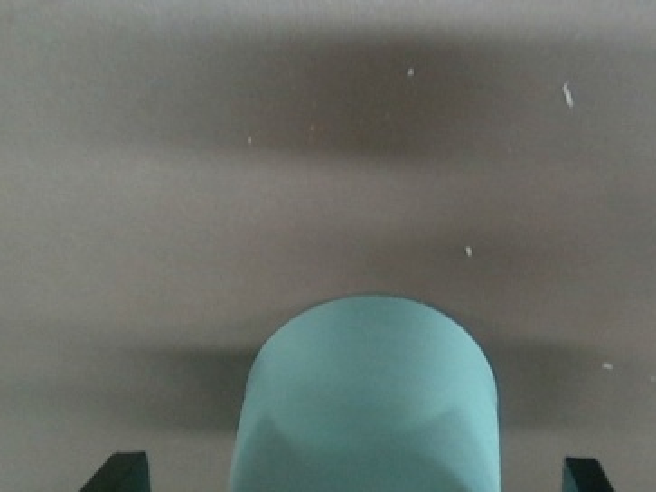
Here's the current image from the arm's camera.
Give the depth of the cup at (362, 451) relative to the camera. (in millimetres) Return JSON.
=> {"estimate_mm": 142}
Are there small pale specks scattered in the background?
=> Yes, a few small pale specks are scattered there.
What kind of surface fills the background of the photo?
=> A plain grey-brown surface
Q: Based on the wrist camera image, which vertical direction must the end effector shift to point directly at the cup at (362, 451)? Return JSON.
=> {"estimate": "up"}
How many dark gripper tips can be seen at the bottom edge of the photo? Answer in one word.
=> Two
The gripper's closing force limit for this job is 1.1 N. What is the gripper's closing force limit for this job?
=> 1.1 N
